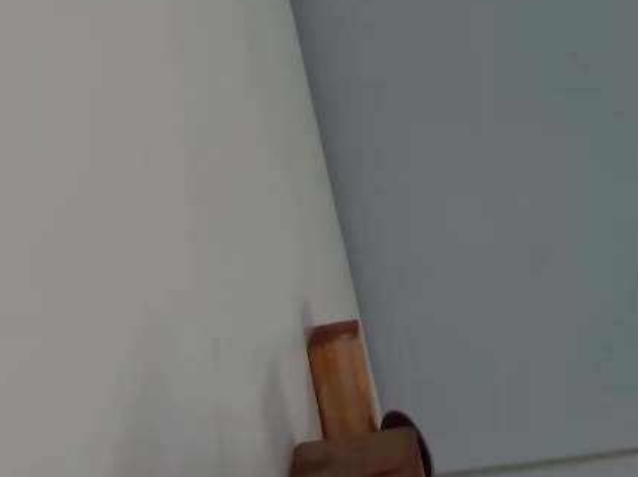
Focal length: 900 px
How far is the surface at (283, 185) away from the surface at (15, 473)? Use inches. 8.9in
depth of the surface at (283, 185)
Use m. 0.297m
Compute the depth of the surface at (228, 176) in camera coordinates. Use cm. 19.8cm
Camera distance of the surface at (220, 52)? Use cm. 22.0cm
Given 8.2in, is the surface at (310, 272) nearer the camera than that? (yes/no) no
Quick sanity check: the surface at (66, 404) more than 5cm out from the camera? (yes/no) yes
